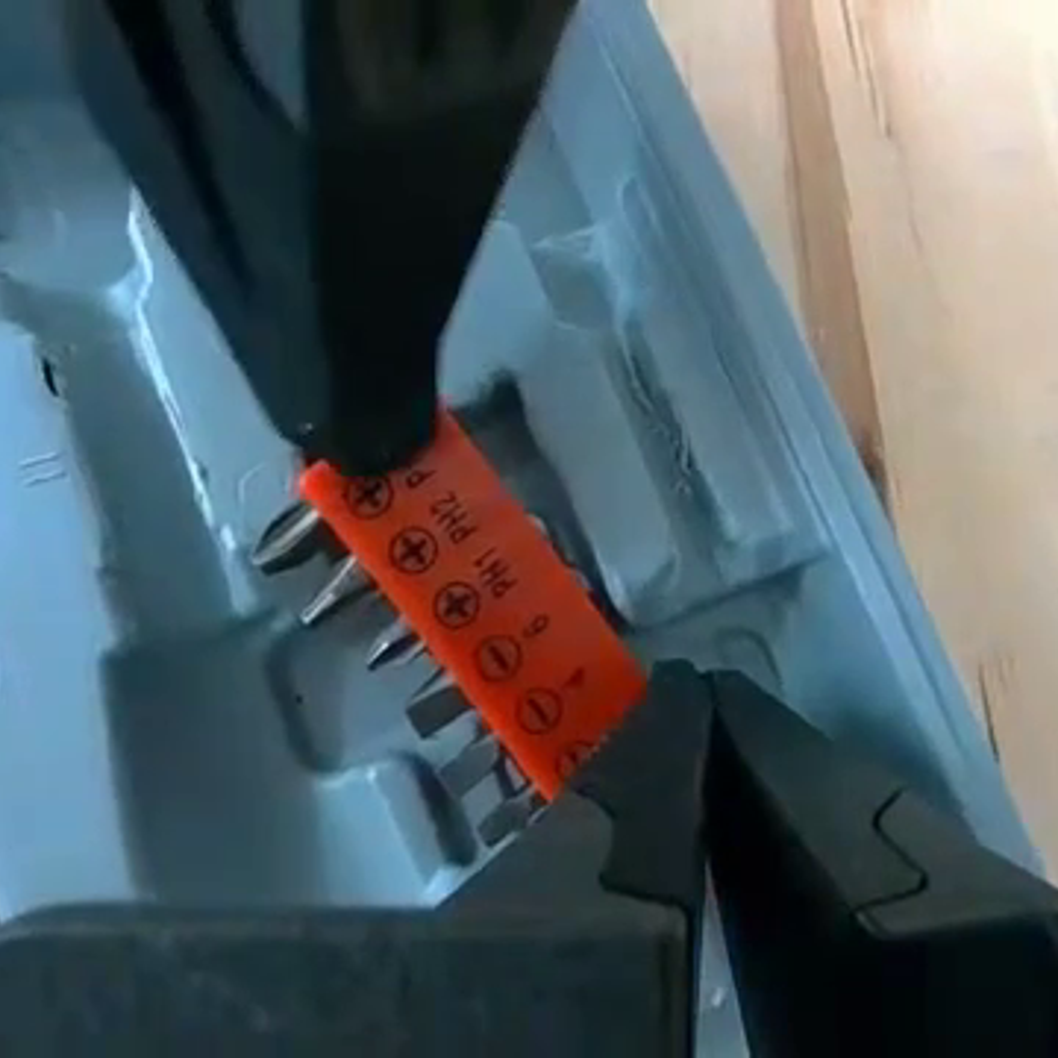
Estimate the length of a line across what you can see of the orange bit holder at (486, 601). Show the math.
Physical span ≈ 1.8 cm
Opposite edges: (421, 638), (548, 539)
Apparent span = √((548 − 421)² + (638 − 539)²) = 161 px
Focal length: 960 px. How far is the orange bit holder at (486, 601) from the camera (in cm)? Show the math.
Distance from the camera = focal length × physical span ÷ apparent span = 960 × 1.8 ÷ 161 = 10.7 cm
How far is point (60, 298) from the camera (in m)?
0.11
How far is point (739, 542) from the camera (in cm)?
11.2
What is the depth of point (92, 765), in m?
0.10
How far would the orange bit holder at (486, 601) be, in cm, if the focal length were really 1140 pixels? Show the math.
Distance from the camera = focal length × physical span ÷ apparent span = 1140 × 1.8 ÷ 161 = 12.7 cm
